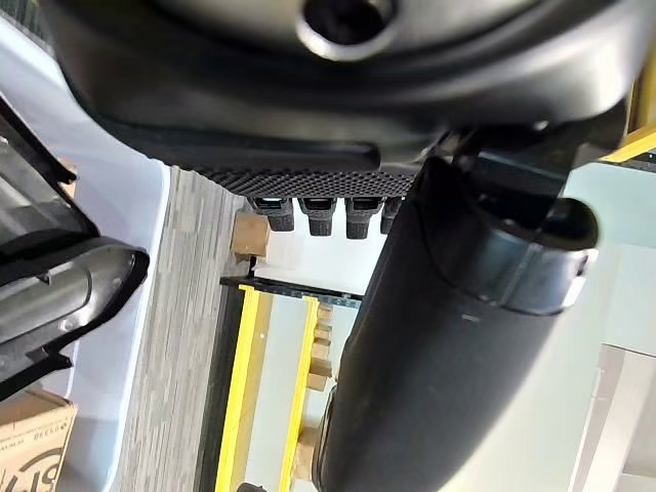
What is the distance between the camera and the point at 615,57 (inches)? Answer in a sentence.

The z-distance from the camera to the point at 615,57 is 1.6 inches.

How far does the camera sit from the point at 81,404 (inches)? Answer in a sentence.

Seen from the camera, the point at 81,404 lies at a depth of 17.4 inches.

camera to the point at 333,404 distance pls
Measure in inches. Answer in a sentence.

The distance between the lens and the point at 333,404 is 3.3 inches.

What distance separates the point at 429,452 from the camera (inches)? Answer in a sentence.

In this image, the depth of the point at 429,452 is roughly 2.8 inches.

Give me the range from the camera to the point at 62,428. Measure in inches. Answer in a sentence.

Along the camera's viewing axis, the point at 62,428 is 15.0 inches out.

